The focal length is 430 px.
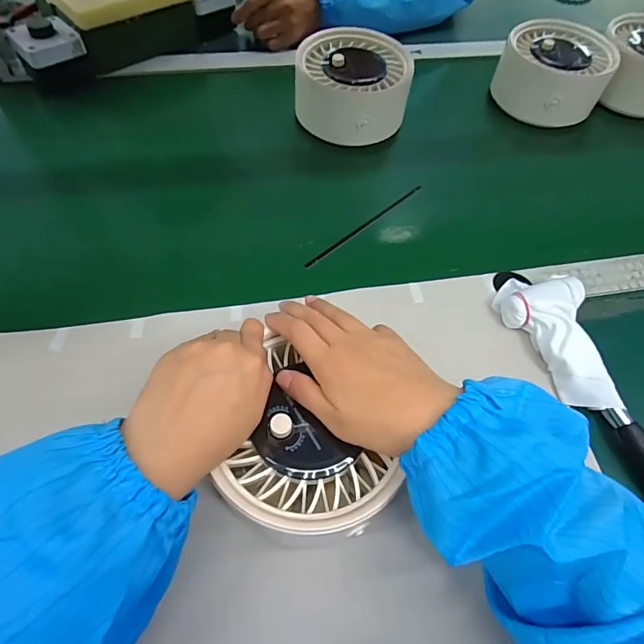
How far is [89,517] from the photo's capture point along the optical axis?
7.46 inches

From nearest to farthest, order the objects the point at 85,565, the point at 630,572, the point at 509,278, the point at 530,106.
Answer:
the point at 85,565
the point at 630,572
the point at 509,278
the point at 530,106

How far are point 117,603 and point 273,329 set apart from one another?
0.567 feet

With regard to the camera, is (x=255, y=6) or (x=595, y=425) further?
(x=255, y=6)

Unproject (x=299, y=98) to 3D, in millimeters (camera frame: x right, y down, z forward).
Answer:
(-27, -276, 531)

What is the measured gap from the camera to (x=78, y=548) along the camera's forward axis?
18.3 cm

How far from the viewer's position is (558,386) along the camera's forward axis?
1.215ft

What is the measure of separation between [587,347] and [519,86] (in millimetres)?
385

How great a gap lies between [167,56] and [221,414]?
1.942 feet

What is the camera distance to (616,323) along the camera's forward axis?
420mm

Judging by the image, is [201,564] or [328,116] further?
[328,116]

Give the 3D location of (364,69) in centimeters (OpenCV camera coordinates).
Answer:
(5.1, -30.3, 51.7)

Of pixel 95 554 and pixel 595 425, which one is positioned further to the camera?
pixel 595 425

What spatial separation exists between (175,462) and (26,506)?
0.205 feet

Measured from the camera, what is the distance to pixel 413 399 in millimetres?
241

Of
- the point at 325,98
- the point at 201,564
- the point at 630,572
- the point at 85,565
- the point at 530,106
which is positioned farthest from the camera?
the point at 530,106

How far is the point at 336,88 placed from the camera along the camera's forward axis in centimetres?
49.6

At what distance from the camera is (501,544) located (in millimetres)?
205

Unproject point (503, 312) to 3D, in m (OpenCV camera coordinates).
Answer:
(0.171, -0.008, 0.404)

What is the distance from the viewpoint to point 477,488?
20.6 cm

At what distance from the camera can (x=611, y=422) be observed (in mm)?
352

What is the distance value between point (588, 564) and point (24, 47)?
0.737 metres

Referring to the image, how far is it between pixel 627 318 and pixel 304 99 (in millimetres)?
429
